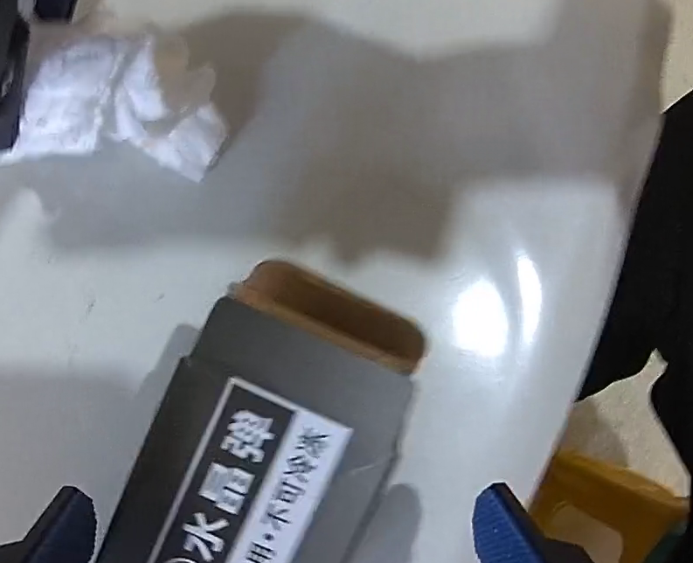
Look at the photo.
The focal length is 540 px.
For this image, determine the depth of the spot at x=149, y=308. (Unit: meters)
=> 0.121 meters, roughly.
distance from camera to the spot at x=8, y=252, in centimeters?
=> About 11.8 centimeters from the camera.
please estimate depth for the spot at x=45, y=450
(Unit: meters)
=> That's 0.109 meters.
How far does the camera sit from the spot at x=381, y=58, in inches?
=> Around 5.7 inches.
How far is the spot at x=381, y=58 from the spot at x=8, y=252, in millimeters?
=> It comes to 115 millimeters.
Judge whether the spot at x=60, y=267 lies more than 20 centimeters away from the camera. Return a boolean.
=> false
